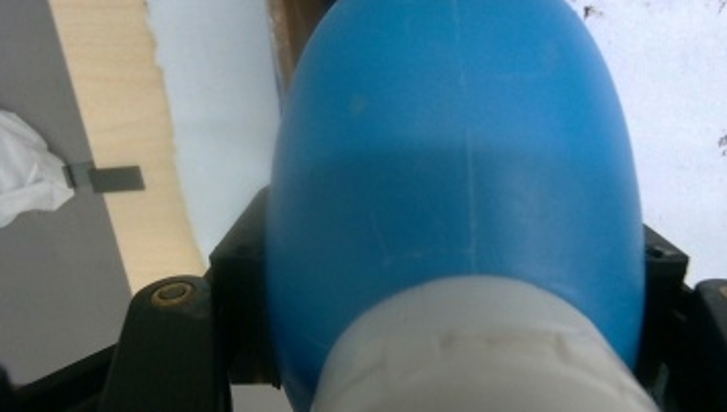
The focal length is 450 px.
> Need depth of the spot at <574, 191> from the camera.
The camera depth at the spot at <574, 191> is 6.7 cm.
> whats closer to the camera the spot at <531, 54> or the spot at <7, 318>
For the spot at <531, 54> versus the spot at <7, 318>, closer to the camera is the spot at <531, 54>.
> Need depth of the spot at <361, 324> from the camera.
The picture puts the spot at <361, 324> at a depth of 6.2 cm.
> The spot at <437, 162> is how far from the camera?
From where the picture was taken, the spot at <437, 162> is about 6.6 cm away.
